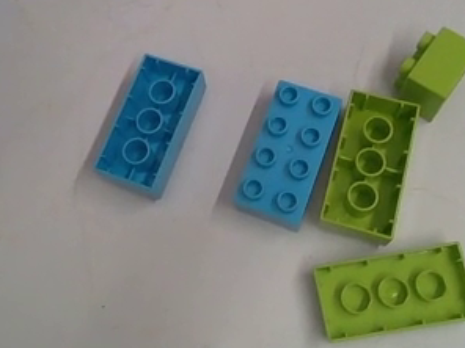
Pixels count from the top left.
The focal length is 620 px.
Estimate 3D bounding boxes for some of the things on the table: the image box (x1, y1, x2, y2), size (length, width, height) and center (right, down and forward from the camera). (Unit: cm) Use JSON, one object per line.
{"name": "green toy brick", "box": [320, 91, 418, 243], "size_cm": [6.3, 3.2, 2.2], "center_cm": [6.3, -0.4, 29.0]}
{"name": "light blue toy brick", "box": [96, 55, 206, 199], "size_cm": [6.5, 3.7, 2.2], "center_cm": [-3.8, -2.3, 30.3]}

